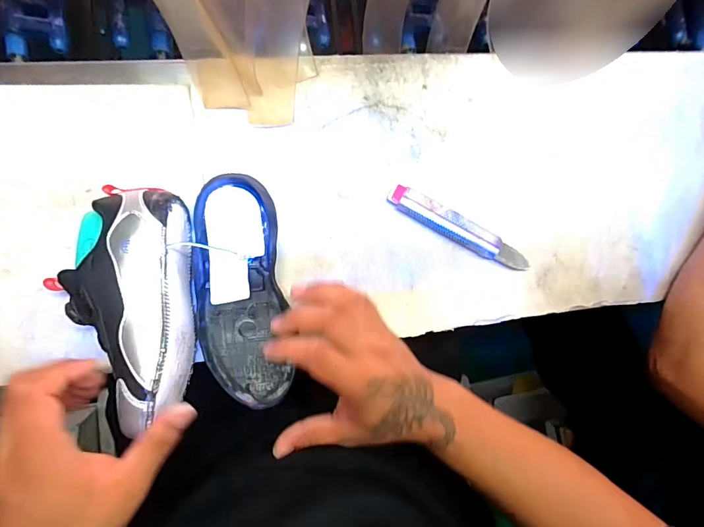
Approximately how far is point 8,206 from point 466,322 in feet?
1.469

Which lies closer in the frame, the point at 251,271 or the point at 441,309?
the point at 251,271

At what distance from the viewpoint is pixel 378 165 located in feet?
1.362

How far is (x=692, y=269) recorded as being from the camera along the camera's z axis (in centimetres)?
43.8

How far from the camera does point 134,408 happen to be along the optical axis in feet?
0.954

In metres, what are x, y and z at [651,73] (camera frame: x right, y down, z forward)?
(0.351, -0.223, 0.470)

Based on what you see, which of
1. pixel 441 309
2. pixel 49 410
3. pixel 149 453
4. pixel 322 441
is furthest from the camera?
pixel 441 309

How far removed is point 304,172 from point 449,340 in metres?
0.853

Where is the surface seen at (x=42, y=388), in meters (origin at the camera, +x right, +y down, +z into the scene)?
(-0.197, 0.080, 0.255)

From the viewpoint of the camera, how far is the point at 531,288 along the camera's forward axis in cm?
43.4

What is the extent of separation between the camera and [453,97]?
1.416 ft

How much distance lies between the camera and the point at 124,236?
0.318 meters

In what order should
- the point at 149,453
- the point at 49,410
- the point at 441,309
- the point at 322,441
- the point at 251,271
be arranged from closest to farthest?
1. the point at 49,410
2. the point at 149,453
3. the point at 322,441
4. the point at 251,271
5. the point at 441,309

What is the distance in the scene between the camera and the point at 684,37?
53.5cm

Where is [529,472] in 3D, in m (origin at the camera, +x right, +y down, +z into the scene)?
(0.149, 0.175, 0.336)

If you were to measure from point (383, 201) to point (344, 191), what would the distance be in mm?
41

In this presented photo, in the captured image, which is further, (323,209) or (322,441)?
(323,209)

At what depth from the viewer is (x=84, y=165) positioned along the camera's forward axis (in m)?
0.371

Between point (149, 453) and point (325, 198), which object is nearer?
point (149, 453)

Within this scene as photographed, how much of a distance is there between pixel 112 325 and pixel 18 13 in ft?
1.192

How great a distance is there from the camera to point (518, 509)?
1.055ft

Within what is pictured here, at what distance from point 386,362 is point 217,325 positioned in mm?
158

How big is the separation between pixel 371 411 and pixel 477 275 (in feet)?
0.625
